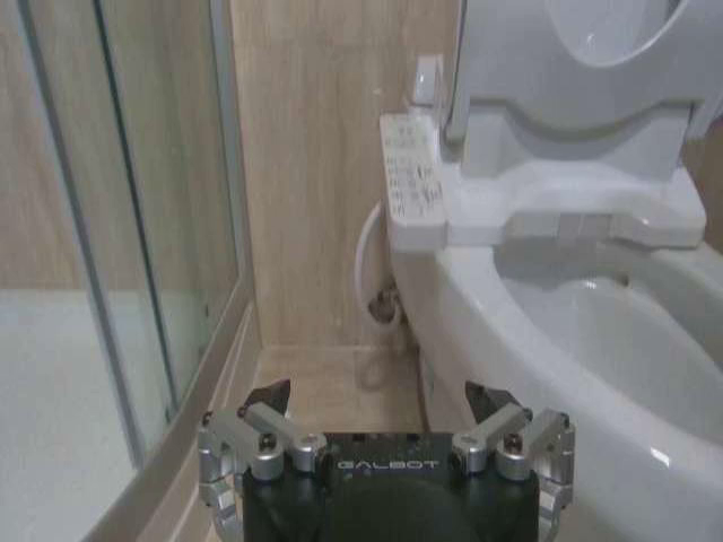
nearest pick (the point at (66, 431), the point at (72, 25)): the point at (72, 25)
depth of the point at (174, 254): 0.62 m
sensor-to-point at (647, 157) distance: 0.54 m
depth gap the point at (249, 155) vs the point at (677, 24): 0.40 m
